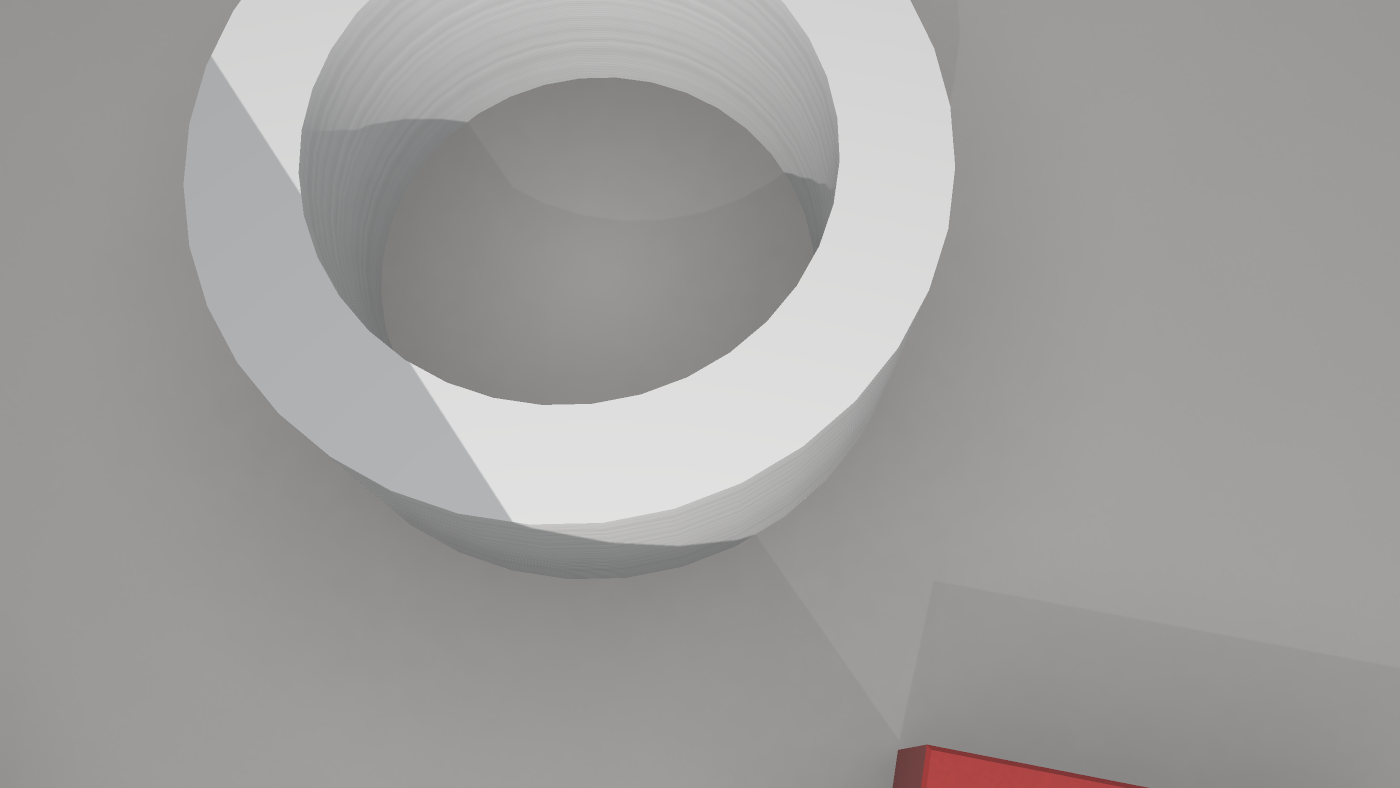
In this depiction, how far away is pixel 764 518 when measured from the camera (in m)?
0.211

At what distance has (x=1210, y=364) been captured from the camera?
0.747ft

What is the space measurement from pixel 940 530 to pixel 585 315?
7.1 centimetres

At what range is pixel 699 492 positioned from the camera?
0.569 ft

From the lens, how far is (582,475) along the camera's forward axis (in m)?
0.174

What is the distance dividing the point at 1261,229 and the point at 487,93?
0.139m

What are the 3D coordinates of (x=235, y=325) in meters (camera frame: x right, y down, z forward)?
(-0.063, -0.009, 0.181)

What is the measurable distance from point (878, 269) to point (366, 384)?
0.071 metres

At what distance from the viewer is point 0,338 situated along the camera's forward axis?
23.1 cm

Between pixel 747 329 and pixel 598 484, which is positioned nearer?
pixel 598 484

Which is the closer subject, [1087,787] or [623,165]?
[1087,787]

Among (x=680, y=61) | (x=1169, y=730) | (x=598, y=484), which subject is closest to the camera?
(x=598, y=484)

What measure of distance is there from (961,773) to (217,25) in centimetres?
18.6

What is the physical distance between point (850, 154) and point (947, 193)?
0.015 metres

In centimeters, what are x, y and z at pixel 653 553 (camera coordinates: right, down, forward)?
(-0.7, 2.4, 20.2)

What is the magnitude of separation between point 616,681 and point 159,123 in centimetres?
13.1

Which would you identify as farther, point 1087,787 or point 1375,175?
point 1375,175

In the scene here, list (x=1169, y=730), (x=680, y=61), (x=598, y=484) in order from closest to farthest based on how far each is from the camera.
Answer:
(x=598, y=484) → (x=1169, y=730) → (x=680, y=61)

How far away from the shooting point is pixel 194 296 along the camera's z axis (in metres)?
0.233

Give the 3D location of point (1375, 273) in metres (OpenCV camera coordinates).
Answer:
(0.117, -0.021, 0.232)

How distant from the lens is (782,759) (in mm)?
210

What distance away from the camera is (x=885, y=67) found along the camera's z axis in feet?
0.625

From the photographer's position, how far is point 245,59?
0.630 feet
